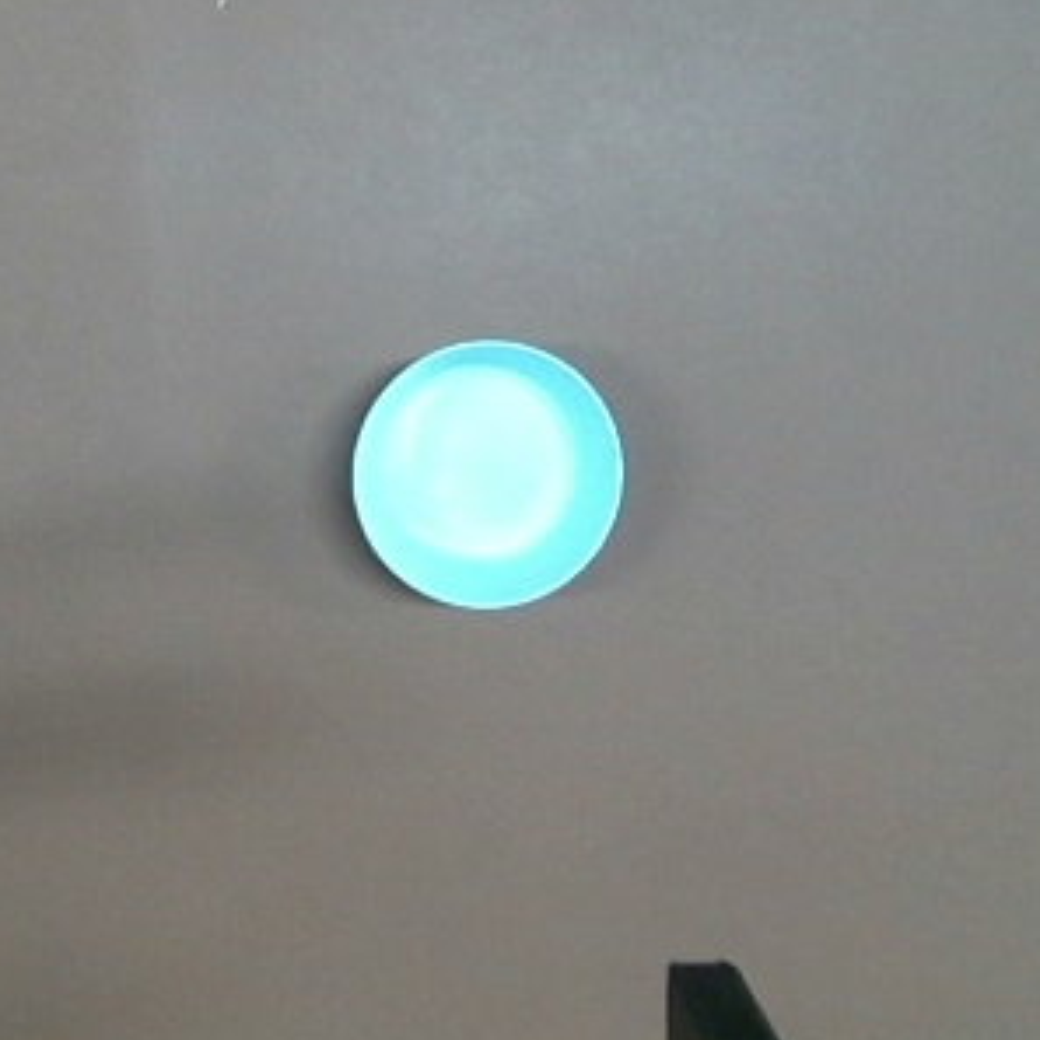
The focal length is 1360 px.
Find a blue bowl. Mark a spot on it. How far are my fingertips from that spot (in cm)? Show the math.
Where the fingertips would meet: at (269, 989), depth: about 16.4 cm
Blue bowl: at (484, 470), depth: about 63.8 cm
Forward = object depth - fingertip depth = 63.8 - 16.4 = 47.4 cm
Right of the fingertips: about 7.0 cm
Down from the fingertips: about -7.1 cm
Total distance = sqrt(forward^2 + right^2 + down^2) = sqrt(47.4^2 + 7.0^2 + (-7.1)^2) = 48.4 cm
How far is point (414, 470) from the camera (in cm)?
63.6
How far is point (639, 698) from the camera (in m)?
0.661
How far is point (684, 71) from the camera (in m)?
0.616
